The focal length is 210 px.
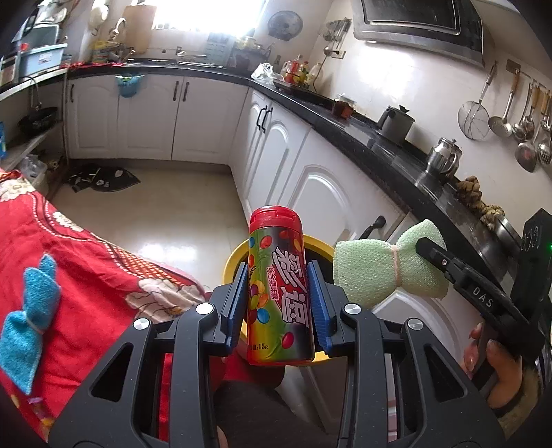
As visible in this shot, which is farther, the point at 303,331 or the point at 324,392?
the point at 324,392

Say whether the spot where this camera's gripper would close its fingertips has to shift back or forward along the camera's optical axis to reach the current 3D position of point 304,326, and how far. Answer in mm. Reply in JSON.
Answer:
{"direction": "back", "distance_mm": 40}

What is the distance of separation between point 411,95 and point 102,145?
1851mm

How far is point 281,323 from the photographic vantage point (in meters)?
0.089

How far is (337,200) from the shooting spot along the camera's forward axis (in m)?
0.481

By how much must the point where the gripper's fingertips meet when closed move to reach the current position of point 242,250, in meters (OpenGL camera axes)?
(-0.061, -0.022, -0.253)

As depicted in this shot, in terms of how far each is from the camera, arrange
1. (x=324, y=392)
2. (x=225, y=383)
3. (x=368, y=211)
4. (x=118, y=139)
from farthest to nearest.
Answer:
1. (x=118, y=139)
2. (x=324, y=392)
3. (x=368, y=211)
4. (x=225, y=383)

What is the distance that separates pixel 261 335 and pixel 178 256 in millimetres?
938

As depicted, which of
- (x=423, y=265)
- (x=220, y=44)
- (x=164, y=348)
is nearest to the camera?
(x=164, y=348)

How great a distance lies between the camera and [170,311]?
20.0 cm

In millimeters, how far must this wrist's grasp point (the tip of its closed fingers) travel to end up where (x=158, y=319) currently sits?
159

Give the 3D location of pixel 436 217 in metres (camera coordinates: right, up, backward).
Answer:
(0.226, 0.002, -0.237)

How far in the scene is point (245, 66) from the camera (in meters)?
1.362

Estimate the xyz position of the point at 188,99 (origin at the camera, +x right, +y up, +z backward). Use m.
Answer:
(-0.530, 0.729, -1.067)

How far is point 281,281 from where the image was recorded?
0.332 ft

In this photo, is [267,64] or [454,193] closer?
[454,193]

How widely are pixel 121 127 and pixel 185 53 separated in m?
0.739

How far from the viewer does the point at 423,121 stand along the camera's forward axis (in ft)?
2.343

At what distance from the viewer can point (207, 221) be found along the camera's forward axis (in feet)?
3.739

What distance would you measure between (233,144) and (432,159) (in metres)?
1.211

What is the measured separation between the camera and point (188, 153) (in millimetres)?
1325

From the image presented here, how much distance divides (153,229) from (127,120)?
738 mm

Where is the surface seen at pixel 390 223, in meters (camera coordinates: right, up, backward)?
(0.208, -0.007, -0.346)

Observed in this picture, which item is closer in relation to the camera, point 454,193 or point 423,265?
point 423,265

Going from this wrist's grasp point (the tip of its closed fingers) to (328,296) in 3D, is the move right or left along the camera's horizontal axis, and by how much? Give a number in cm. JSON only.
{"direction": "right", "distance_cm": 2.3}

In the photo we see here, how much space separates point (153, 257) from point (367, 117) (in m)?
1.337

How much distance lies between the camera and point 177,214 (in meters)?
1.102
